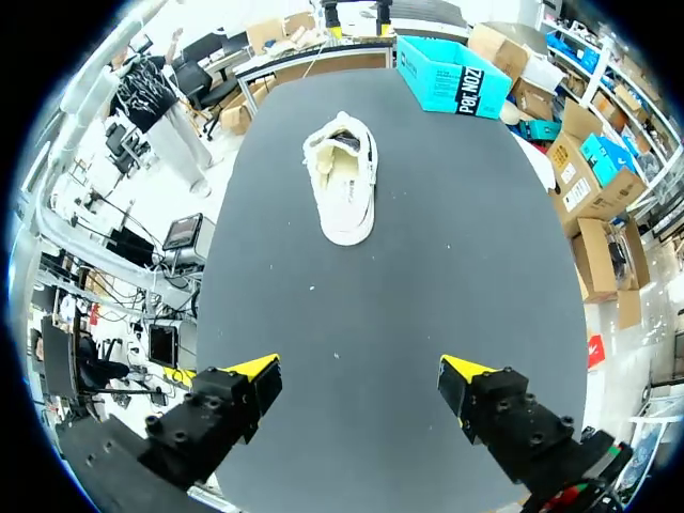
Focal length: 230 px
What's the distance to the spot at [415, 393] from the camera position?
253mm.
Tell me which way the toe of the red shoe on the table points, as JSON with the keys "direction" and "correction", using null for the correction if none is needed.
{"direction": "toward the bottom of the photo", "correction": "The shoe on the table is white or cream, not red."}
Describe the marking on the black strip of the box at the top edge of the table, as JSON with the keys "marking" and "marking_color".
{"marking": "printed lettering", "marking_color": "white"}
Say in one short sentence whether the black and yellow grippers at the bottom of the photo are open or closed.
I can't tell for sure, as the fingers of each gripper aren't clearly visible separately.
